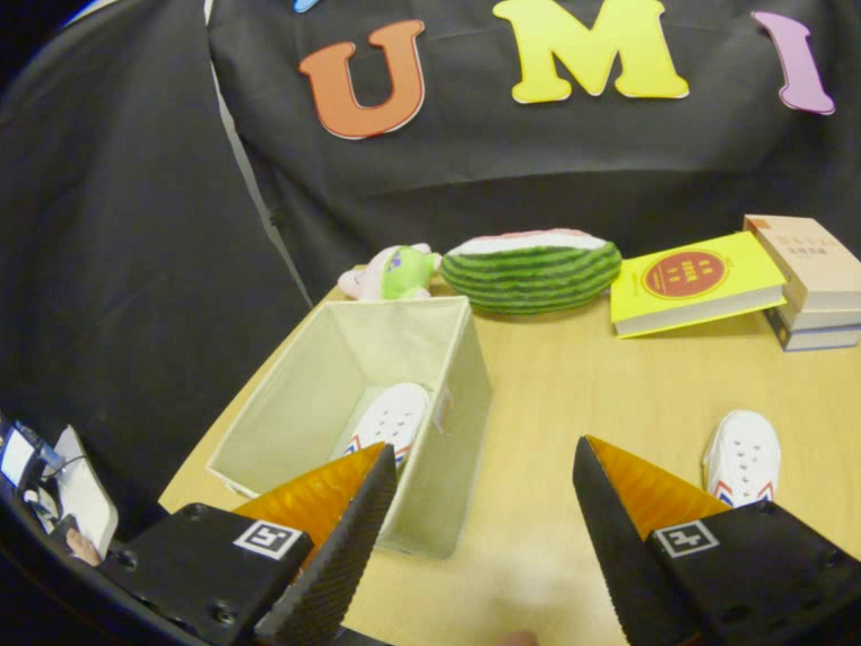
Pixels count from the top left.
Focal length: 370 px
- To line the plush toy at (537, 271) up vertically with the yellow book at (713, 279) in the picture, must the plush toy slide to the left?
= no
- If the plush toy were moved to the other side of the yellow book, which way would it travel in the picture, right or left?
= right
